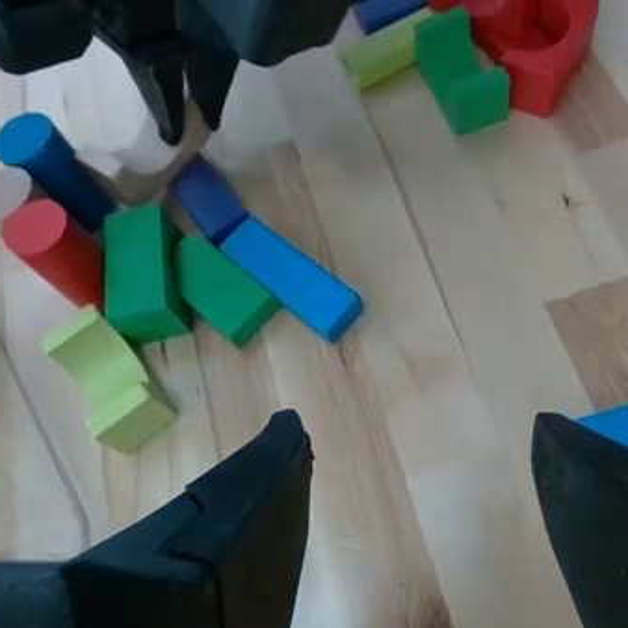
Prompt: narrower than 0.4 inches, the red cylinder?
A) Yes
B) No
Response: B) No

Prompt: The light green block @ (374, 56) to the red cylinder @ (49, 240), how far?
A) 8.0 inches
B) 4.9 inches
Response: A) 8.0 inches

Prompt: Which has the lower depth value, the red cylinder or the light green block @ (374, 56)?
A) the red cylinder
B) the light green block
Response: A) the red cylinder

